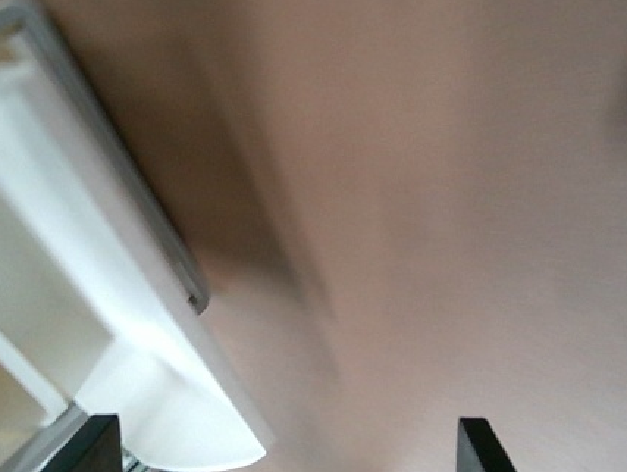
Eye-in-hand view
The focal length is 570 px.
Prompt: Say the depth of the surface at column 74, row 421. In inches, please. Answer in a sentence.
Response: Seen from the camera, the surface at column 74, row 421 lies at a depth of 18.1 inches.

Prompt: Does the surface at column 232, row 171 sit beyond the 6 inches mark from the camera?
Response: Yes.

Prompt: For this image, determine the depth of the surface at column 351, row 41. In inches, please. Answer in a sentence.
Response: The surface at column 351, row 41 appears at a camera distance of 8.6 inches.

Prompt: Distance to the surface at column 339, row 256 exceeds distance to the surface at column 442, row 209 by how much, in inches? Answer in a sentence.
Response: The additional distance from the camera to the surface at column 339, row 256, beyond the surface at column 442, row 209, is 3.3 inches.

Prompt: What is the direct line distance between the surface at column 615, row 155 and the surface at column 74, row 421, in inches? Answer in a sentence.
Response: The distance from the surface at column 615, row 155 to the surface at column 74, row 421 is 17.4 inches.

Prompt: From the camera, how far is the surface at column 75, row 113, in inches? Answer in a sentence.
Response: The depth of the surface at column 75, row 113 is 16.0 inches.

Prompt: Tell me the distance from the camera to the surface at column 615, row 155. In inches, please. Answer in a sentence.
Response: Looking through the camera, the surface at column 615, row 155 is about 6.7 inches away.

